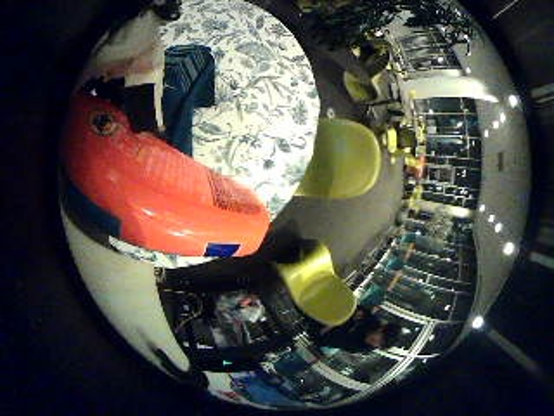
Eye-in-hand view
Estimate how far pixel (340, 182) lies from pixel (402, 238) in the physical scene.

around 4.933 meters

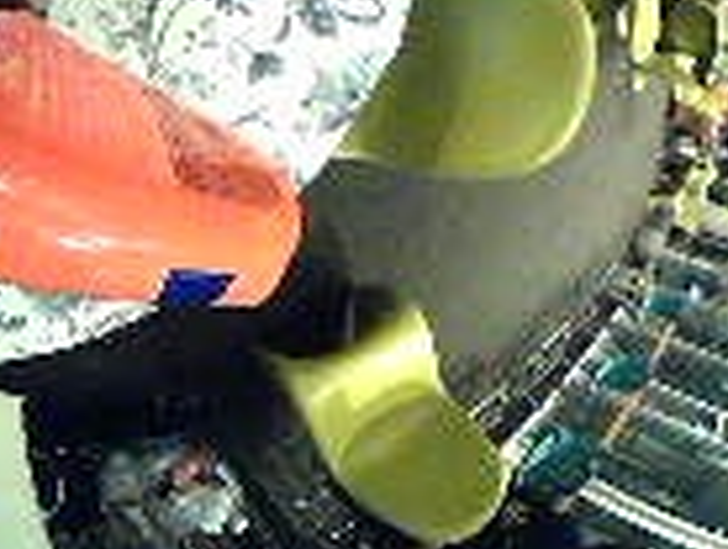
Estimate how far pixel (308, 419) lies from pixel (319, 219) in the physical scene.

around 0.678 meters

